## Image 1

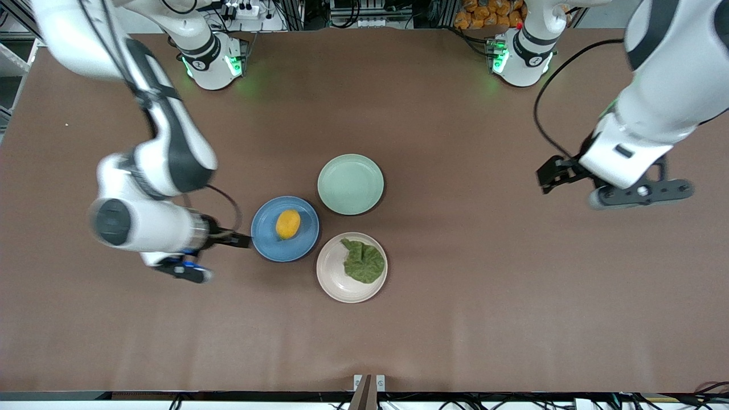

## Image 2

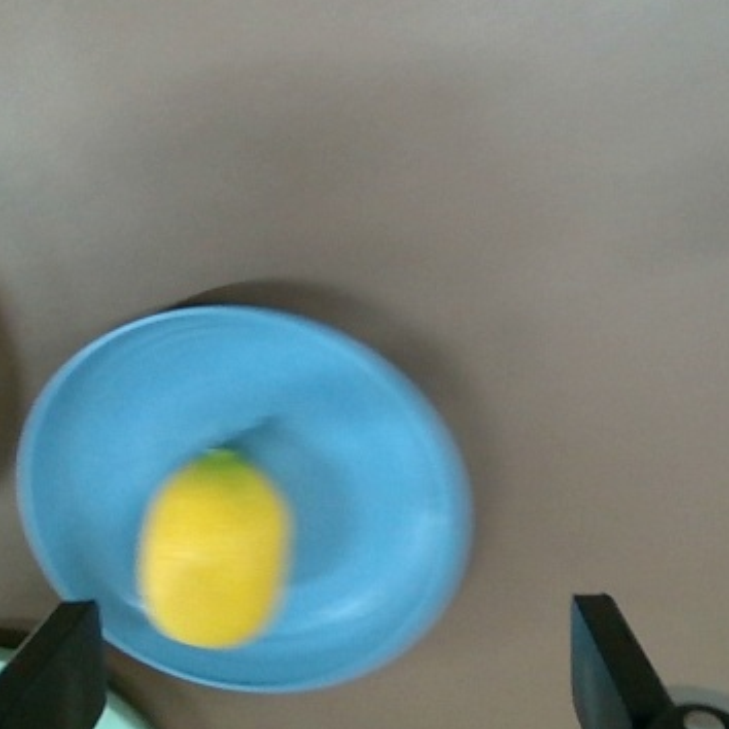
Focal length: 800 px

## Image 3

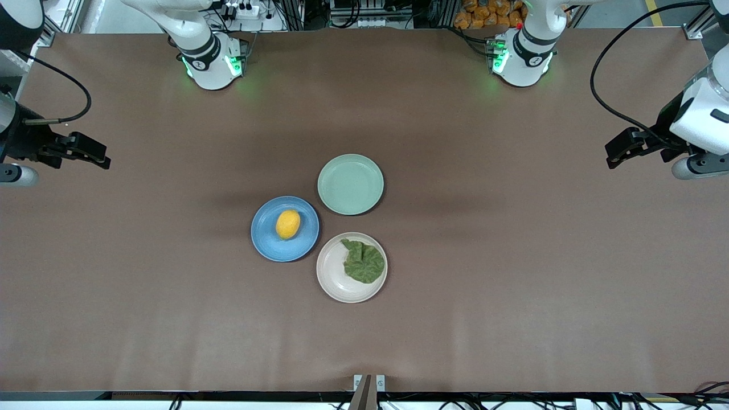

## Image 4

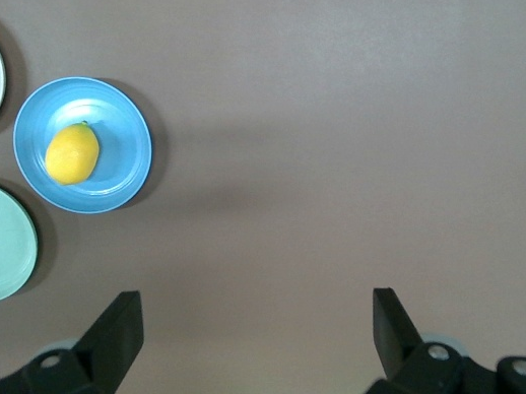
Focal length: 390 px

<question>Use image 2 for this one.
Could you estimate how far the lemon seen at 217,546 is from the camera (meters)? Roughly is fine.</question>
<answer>Estimated at 0.31 m.</answer>
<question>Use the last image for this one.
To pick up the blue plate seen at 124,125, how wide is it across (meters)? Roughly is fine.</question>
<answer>I'd estimate 0.20 m.</answer>
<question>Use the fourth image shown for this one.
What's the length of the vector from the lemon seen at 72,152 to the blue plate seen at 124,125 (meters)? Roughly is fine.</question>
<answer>Straight line: 0.08 m.</answer>
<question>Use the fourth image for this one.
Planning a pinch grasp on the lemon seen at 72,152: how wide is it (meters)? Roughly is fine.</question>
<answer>0.08 m or so.</answer>
